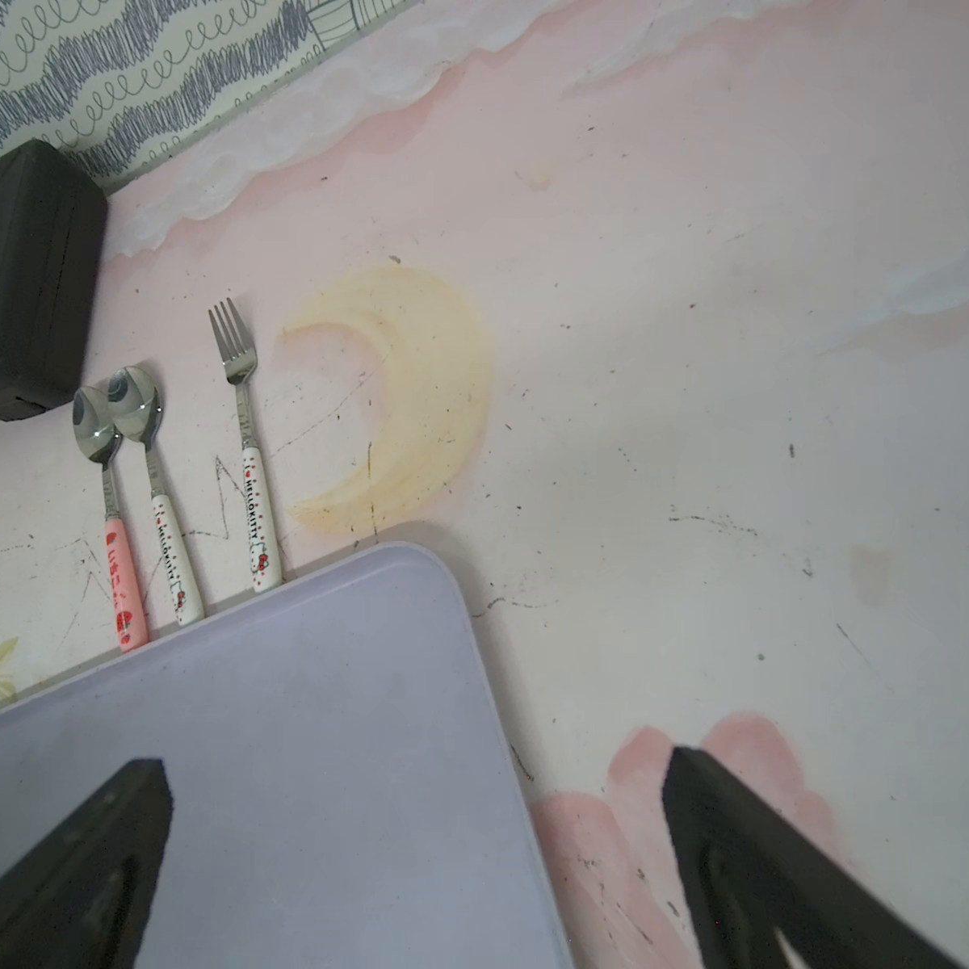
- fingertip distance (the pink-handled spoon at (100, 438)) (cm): 35.3
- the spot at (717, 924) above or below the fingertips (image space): below
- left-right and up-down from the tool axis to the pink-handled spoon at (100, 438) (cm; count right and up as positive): (-21.3, -5.5)
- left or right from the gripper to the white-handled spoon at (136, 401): left
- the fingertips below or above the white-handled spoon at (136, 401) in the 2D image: below
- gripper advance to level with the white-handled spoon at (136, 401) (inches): 10.9
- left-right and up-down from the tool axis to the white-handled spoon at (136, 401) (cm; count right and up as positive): (-18.3, -3.1)
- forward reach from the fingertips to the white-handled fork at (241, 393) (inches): 10.2
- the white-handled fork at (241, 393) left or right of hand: left
